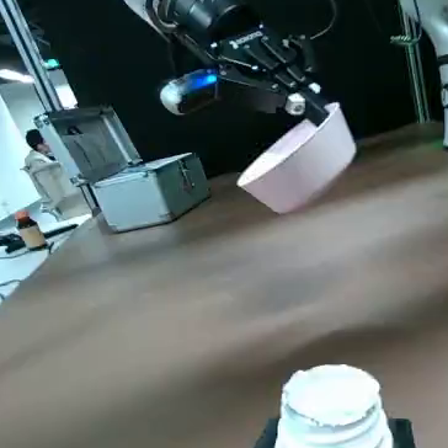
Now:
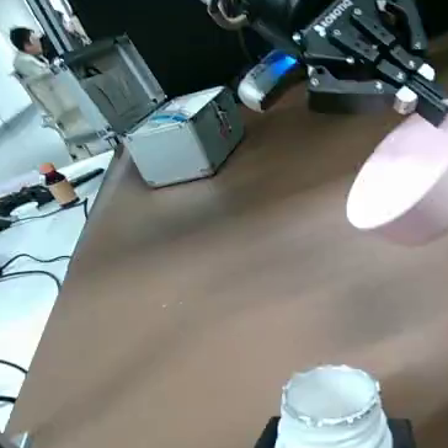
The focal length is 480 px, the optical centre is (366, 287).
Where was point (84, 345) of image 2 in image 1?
[7, 334]
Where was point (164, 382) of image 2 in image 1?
[69, 351]
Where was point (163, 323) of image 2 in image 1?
[85, 314]
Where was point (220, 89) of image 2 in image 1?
[188, 154]
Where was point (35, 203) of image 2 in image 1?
[4, 247]
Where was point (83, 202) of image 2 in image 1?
[49, 246]
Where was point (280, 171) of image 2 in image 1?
[229, 216]
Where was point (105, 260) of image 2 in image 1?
[52, 280]
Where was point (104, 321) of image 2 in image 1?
[32, 318]
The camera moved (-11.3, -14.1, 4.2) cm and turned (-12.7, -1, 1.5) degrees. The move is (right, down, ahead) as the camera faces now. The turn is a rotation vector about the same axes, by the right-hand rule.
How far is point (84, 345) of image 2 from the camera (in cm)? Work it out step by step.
In image 1: (7, 334)
Lens distortion: too large to triangulate
Depth ≈ 60.3 cm
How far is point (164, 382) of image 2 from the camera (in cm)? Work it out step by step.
In image 1: (69, 351)
Lens distortion: small
Without the rotation = (69, 351) rotated by (12.7, 1, -1.5) degrees = (83, 252)
Shift in y = 252 - 382 = -130 px
Pixels from centre = 252 - 287 = -35 px
Depth = (focal length · move down - pixels from centre · move ahead) / shift = (480 · (-14.1) - (-35) · 4.2) / (-130) = (-6768 - (-147)) / (-130) = -6621 / (-130) = 50.9 cm
